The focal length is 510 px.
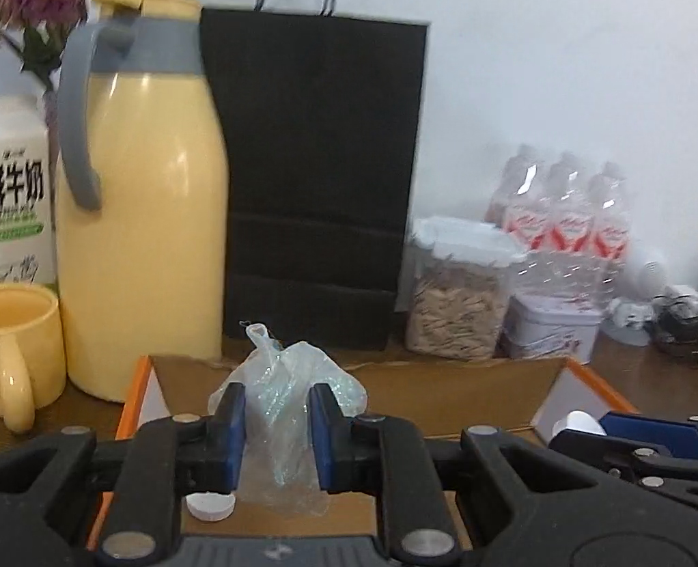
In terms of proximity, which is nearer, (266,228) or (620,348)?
(266,228)

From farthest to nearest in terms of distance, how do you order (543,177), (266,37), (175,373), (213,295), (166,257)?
(543,177) > (266,37) > (213,295) > (166,257) > (175,373)

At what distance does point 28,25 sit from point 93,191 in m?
0.252

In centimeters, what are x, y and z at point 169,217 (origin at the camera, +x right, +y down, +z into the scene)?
(-12.4, -4.6, 33.8)

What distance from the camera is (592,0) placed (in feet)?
1.735

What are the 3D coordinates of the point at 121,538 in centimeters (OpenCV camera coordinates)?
(-2.9, 3.5, 5.7)

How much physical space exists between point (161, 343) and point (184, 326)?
0.023 meters

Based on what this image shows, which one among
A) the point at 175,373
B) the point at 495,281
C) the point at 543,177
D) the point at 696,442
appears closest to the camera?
the point at 696,442

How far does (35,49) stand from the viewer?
0.383 metres

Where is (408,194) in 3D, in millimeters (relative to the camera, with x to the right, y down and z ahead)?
(57, -83, 474)

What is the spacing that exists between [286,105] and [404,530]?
0.438m

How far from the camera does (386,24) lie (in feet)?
1.382

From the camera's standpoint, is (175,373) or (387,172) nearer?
(175,373)

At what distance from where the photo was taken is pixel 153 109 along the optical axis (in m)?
0.315

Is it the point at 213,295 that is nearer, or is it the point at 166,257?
the point at 166,257

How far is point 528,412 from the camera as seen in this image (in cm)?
40.0

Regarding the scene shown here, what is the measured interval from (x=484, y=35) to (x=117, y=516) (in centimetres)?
60.9

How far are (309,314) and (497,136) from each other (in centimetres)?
31.2

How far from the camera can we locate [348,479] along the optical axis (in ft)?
0.322

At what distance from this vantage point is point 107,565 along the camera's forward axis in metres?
0.052

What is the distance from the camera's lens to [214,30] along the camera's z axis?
426 mm

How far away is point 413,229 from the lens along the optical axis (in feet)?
1.654

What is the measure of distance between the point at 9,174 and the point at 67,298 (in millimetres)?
143
